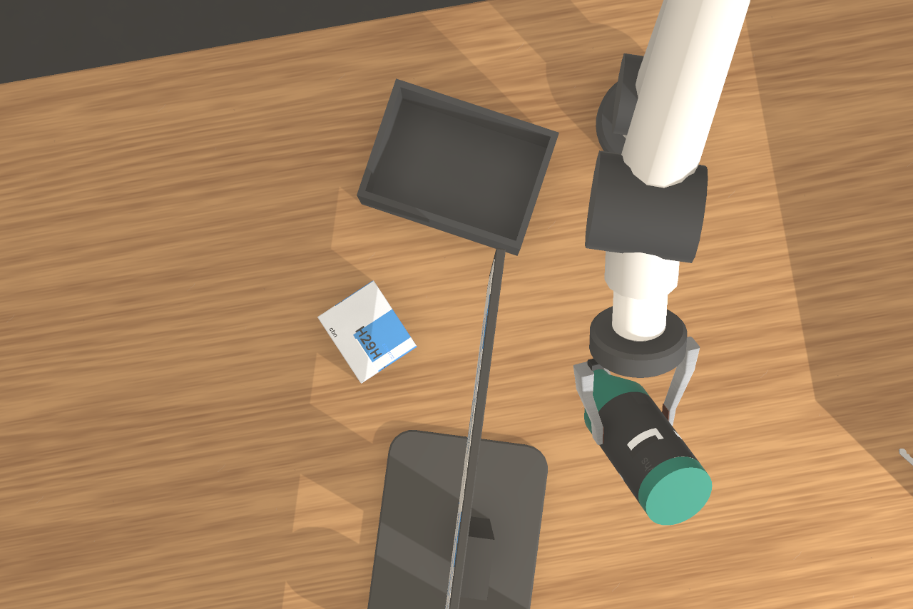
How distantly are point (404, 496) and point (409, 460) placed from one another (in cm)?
3.9

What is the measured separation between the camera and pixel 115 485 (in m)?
1.902

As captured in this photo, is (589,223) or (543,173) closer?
(589,223)

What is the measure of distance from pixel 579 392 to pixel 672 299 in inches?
16.27

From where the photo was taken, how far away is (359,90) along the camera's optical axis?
1.923 metres

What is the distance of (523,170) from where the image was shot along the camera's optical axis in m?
1.915

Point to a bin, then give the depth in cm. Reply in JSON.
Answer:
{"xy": [456, 167], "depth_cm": 191.5}

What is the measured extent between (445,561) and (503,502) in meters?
0.087

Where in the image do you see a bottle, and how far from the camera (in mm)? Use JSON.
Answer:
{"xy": [648, 451], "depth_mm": 1512}

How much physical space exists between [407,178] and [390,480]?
1.055 feet

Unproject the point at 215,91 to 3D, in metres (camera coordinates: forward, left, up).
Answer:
(1.923, 0.258, 0.229)

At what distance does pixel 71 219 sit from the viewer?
1.916 meters

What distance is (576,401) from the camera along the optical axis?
190.6 cm

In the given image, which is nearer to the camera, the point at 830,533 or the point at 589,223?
the point at 589,223

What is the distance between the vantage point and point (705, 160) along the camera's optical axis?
6.294 feet

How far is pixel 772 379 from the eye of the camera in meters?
1.907

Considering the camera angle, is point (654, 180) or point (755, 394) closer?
point (654, 180)

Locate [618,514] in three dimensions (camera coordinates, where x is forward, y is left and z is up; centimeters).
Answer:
(190.0, -17.2, -22.3)

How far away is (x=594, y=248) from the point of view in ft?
4.710
